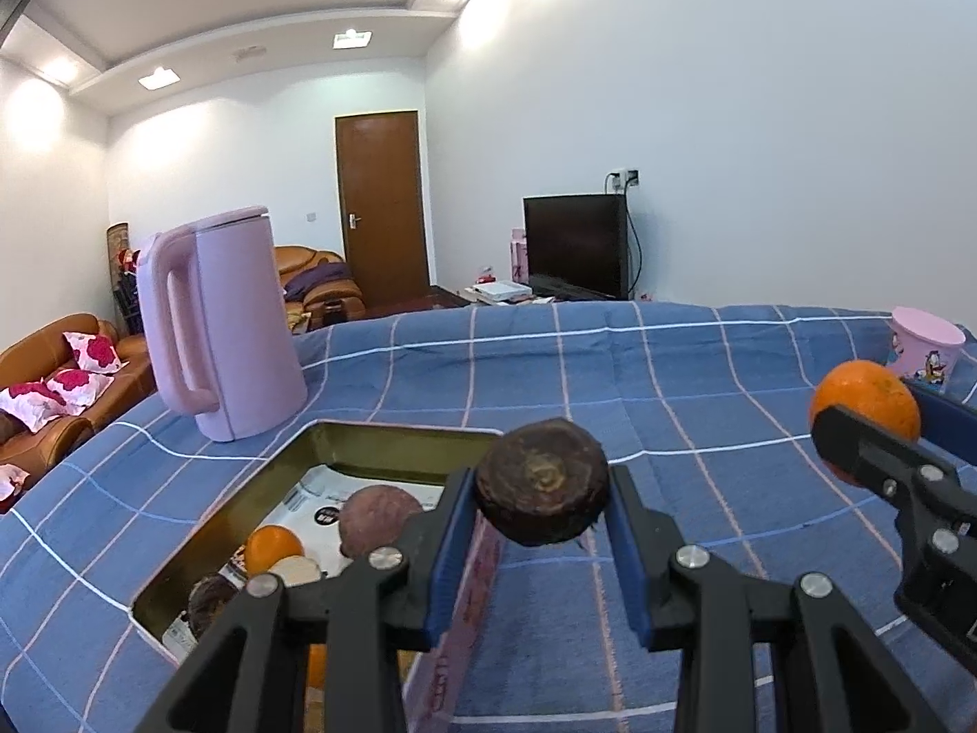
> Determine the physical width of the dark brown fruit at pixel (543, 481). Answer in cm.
About 3.6 cm.
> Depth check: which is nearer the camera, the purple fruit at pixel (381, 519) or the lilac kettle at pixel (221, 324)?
The purple fruit.
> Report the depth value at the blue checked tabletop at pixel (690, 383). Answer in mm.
About 398 mm.
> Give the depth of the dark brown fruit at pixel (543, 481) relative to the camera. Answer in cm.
About 10.5 cm.
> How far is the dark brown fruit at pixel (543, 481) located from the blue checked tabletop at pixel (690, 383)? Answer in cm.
About 32.9 cm.
